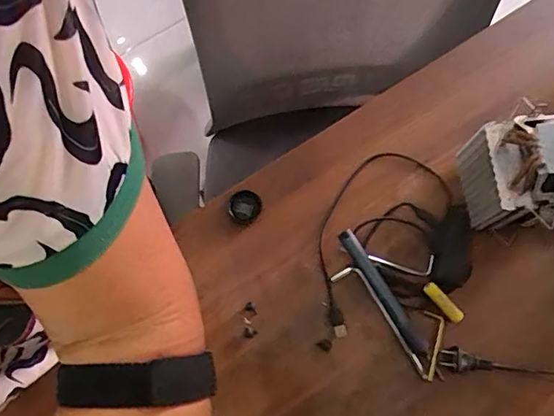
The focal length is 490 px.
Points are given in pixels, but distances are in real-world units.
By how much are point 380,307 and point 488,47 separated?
381mm

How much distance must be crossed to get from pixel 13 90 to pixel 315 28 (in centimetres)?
66.6

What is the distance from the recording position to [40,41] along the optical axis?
0.168 m

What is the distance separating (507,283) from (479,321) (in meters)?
0.056

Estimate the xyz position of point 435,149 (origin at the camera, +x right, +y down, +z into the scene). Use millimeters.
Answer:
(194, -72, 620)

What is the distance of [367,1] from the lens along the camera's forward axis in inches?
28.86

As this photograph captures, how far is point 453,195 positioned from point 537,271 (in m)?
0.127

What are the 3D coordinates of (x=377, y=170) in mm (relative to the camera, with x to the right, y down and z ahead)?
(122, -45, 607)

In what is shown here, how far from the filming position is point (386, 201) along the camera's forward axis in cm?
59.6

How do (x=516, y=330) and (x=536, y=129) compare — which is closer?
(x=536, y=129)

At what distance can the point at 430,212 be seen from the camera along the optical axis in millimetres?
592

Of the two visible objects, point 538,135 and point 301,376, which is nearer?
point 538,135

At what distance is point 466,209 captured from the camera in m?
0.597

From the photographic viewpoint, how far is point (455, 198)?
600 millimetres

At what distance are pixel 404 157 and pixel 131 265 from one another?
453mm

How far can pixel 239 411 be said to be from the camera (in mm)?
525

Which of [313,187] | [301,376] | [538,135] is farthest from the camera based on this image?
[313,187]

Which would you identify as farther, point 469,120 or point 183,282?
point 469,120

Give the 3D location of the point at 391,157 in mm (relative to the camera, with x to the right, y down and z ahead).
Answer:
(138, -62, 612)

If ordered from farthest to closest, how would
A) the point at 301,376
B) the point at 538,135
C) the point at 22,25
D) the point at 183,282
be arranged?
the point at 301,376 > the point at 538,135 > the point at 183,282 > the point at 22,25

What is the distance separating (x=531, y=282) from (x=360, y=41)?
0.431 m

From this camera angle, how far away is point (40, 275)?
20.1cm

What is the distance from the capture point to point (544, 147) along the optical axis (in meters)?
0.487
